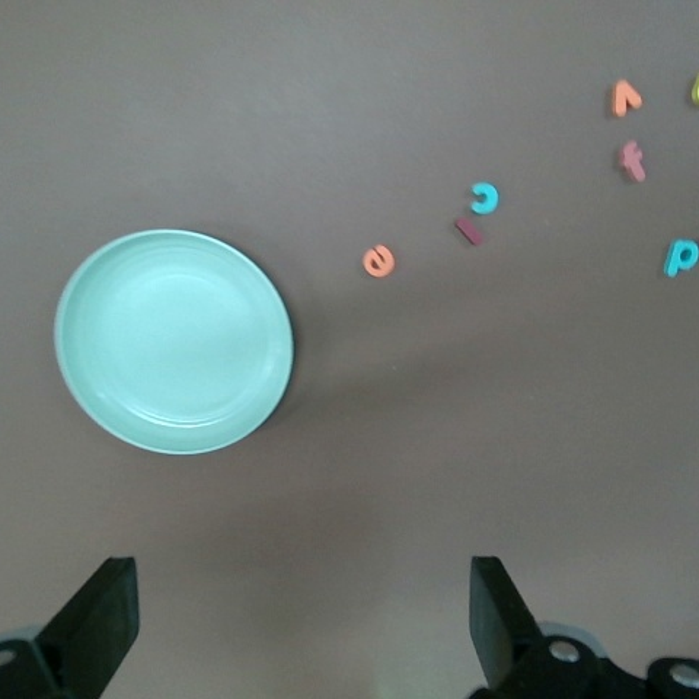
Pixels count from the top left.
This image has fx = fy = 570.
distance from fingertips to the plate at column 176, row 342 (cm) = 36.6
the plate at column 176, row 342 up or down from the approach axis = up
